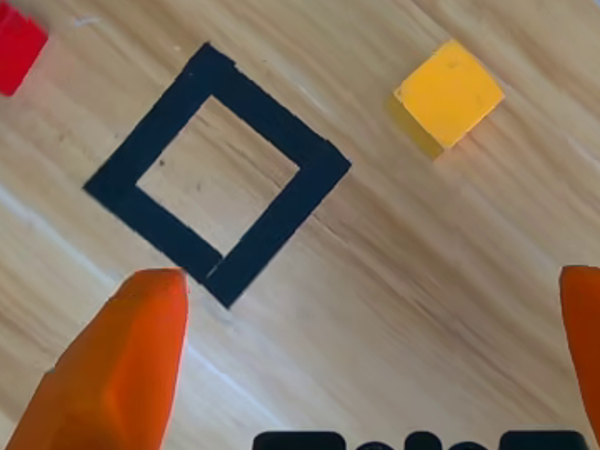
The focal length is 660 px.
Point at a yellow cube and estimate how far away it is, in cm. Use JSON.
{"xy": [450, 94], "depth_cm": 31.3}
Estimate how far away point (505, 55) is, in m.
0.352
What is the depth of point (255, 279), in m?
0.350
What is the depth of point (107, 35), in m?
0.348
